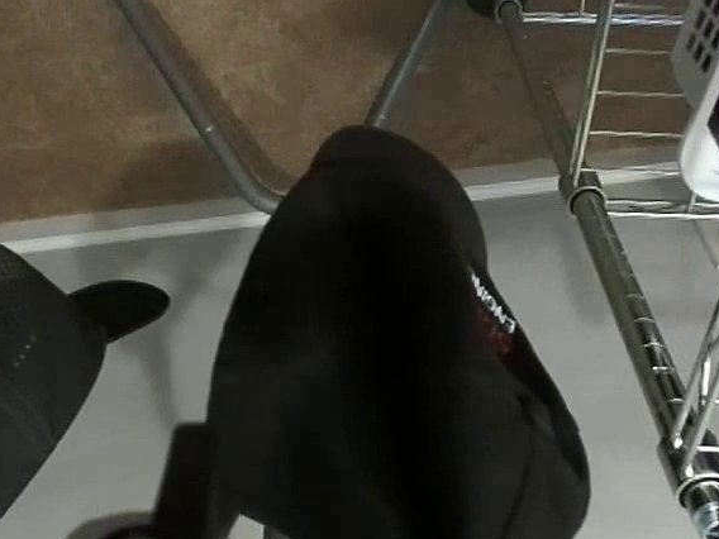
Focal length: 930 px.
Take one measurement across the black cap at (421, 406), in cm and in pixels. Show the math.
Physical span ≈ 14.2 cm
Opposite edges: (235, 297), (586, 504)
Span in pixels = √((586 - 235)² + (504 - 297)²) = 407 px
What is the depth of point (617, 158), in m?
1.343
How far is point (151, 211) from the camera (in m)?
1.444
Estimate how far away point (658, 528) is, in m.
0.837
